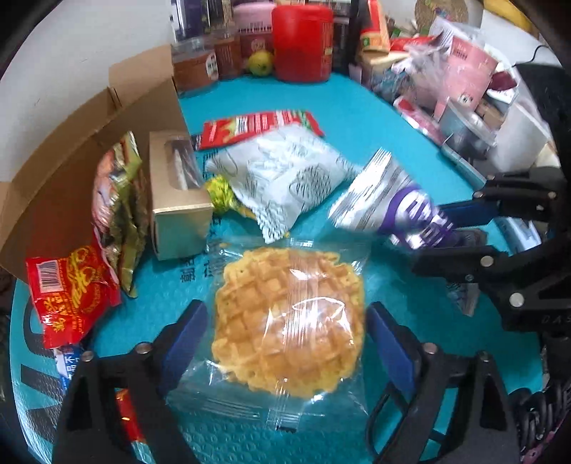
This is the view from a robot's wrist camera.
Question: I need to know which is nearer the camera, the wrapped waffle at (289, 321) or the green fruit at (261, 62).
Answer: wrapped waffle

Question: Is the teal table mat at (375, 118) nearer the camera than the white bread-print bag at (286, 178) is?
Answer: no

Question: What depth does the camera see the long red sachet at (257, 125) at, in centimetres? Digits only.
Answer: 21.0

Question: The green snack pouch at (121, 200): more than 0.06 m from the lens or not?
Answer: yes

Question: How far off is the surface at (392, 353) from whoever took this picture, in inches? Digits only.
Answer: 2.9

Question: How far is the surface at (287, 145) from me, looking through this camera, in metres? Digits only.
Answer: 0.146

